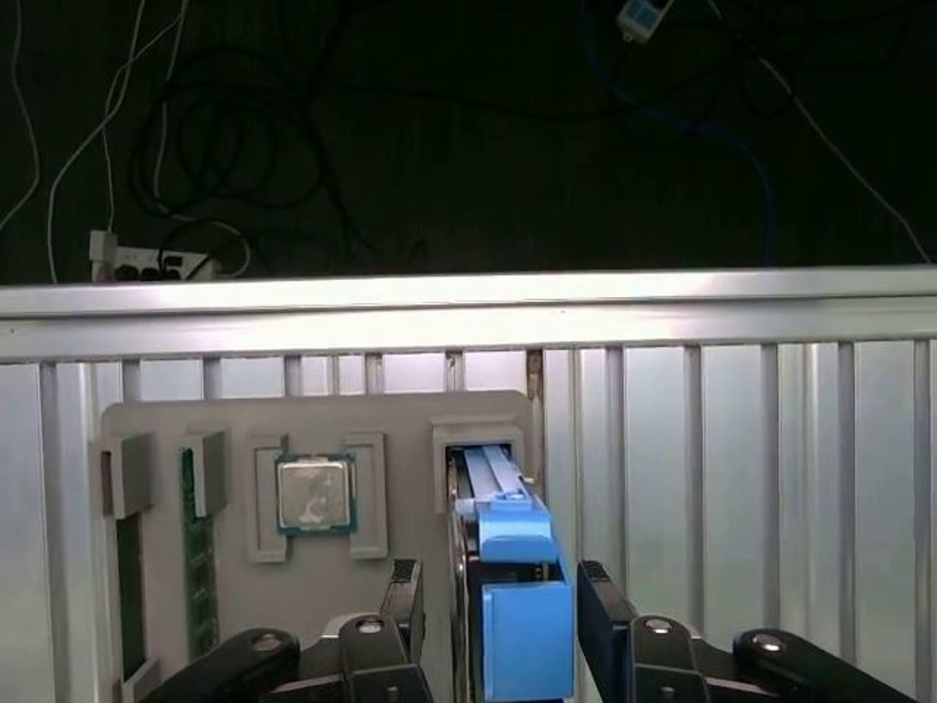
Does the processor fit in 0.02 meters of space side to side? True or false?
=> False.
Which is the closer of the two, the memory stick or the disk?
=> The disk.
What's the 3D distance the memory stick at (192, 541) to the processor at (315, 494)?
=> 0.056 meters.
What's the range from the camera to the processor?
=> 0.265 meters.
